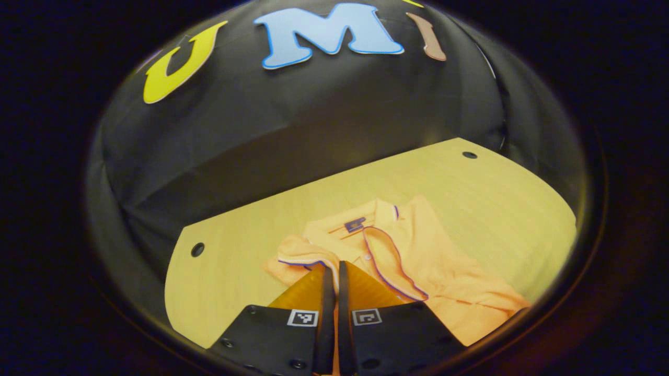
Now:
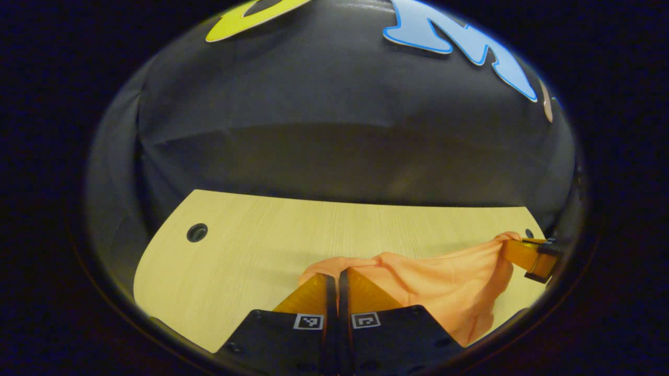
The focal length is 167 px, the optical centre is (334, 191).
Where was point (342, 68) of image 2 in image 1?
[244, 102]
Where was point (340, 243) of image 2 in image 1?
[295, 215]
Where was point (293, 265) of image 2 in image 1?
[268, 240]
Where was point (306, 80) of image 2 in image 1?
[227, 118]
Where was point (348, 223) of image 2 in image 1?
[298, 202]
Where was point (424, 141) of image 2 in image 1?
[319, 124]
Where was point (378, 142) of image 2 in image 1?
[287, 139]
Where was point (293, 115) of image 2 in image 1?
[228, 143]
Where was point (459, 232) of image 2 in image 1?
[392, 176]
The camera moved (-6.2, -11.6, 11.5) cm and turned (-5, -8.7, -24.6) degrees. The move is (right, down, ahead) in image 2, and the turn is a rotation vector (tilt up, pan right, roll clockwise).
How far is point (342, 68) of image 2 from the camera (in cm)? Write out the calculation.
In image 1: (244, 102)
Lens distortion: too large to triangulate
Depth ≈ 21.0 cm
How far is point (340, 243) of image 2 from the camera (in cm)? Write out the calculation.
In image 1: (295, 215)
Lens distortion: too large to triangulate
Depth ≈ 31.8 cm
